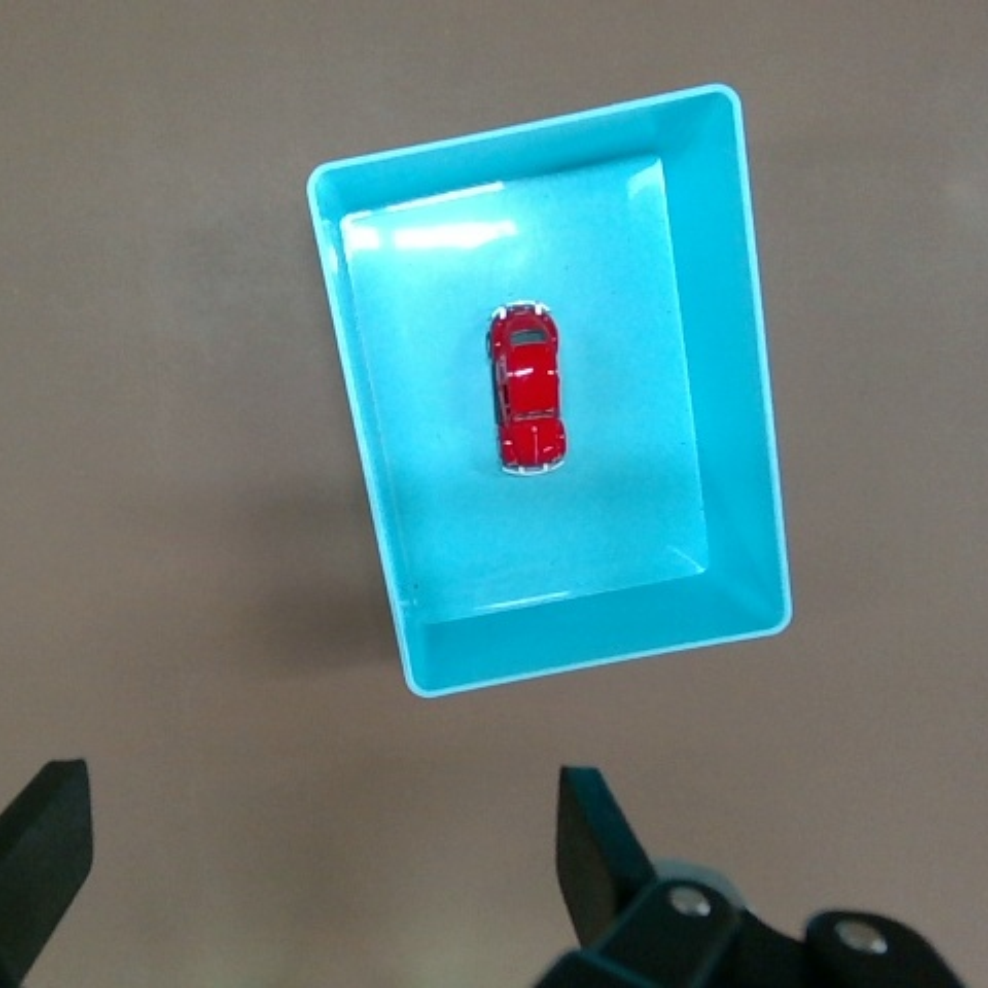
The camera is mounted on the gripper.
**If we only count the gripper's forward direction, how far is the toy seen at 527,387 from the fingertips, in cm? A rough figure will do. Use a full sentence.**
The remaining forward travel before the fingers are even with the toy seen at 527,387 is 37 cm.

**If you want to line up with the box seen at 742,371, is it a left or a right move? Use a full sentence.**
With respect to the fingers, the box seen at 742,371 is located on the right.

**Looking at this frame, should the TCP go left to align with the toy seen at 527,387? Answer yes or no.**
no

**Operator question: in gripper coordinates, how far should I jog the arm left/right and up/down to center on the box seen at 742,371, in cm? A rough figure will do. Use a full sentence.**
To line the gripper up with the box seen at 742,371 in its own frame, it should move 23 cm to the right and 10 cm up.

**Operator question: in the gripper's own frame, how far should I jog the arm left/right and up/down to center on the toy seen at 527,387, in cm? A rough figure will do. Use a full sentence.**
The in-plane displacement from the gripper axis to the toy seen at 527,387 amounts to 11 cm to the right and 9 cm up.

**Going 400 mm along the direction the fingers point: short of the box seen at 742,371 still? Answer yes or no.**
no

